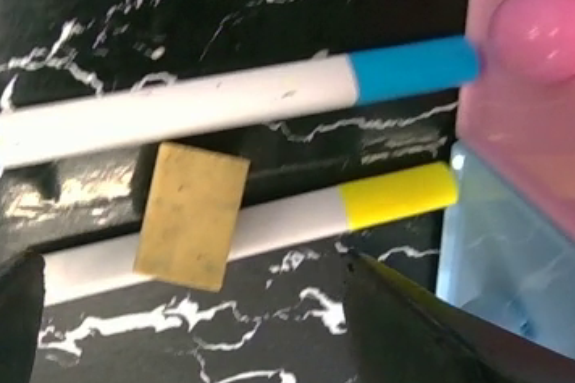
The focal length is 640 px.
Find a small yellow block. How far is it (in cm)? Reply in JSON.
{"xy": [196, 193], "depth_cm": 15.1}
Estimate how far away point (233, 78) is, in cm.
15.2
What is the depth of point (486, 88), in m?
0.149
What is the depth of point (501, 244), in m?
0.150
